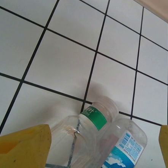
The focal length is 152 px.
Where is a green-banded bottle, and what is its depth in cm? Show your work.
Position in the image: (96, 118)
Endpoints: (61, 120), (96, 141)
Size in pixels = sqrt((96 - 61)**2 + (141 - 120)**2) = 41 px
Real size ~ 5.5 cm
Distance from the camera = focal length * real size / size in pixels = 152 * 5.5 / 41 = 20.4 cm
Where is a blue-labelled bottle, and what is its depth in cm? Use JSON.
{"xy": [124, 147], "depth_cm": 20.2}
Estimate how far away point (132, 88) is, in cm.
31.1
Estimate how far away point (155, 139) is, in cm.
30.2
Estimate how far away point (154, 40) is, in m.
0.392
